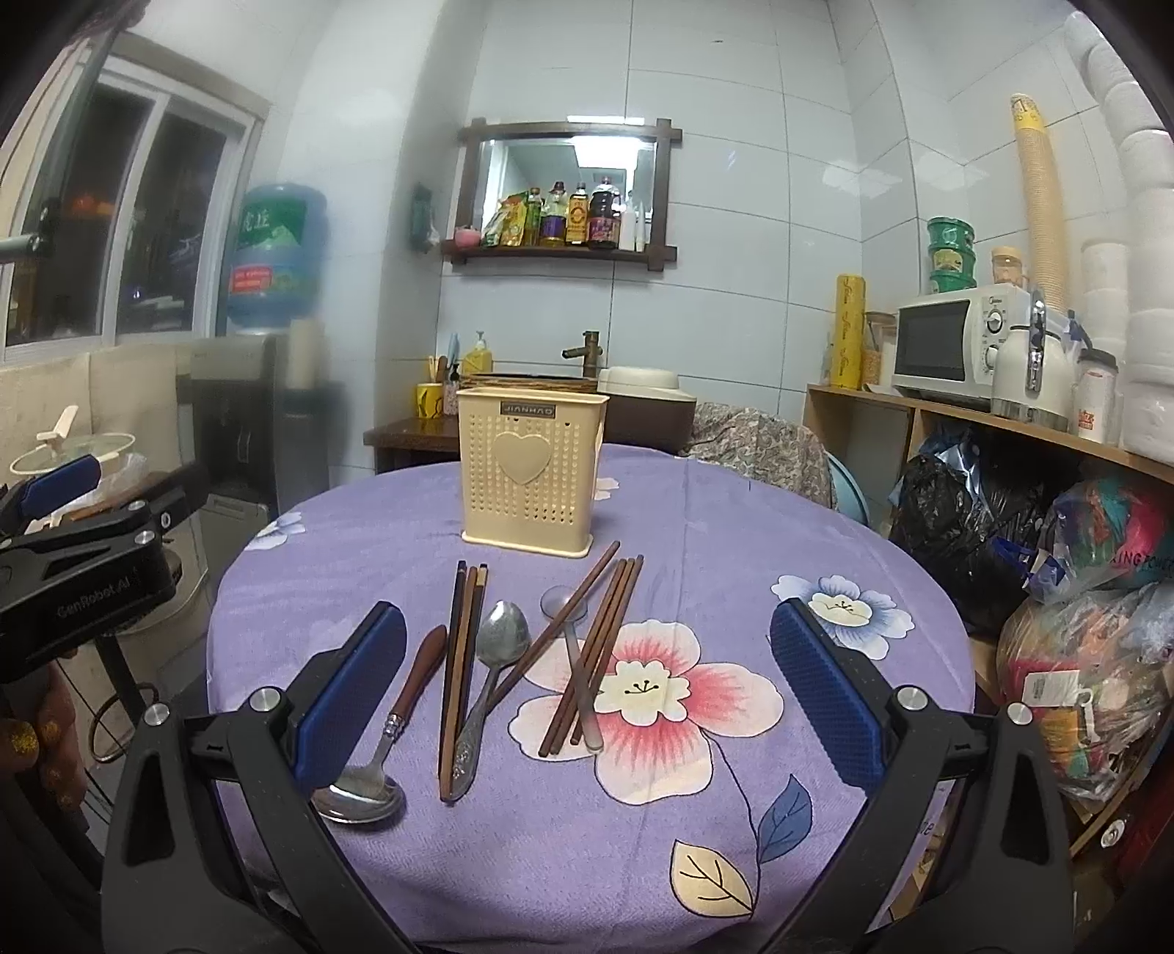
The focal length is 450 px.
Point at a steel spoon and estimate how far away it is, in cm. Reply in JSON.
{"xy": [556, 597], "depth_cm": 35.6}
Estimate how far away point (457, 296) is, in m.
1.41
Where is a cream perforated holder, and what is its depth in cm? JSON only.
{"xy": [527, 445], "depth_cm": 41.3}
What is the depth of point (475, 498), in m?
0.44
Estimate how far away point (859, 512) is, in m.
1.10
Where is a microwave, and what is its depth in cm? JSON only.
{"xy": [952, 336], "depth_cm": 72.2}
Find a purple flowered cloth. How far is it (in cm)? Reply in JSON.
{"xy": [711, 809], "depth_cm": 16.4}
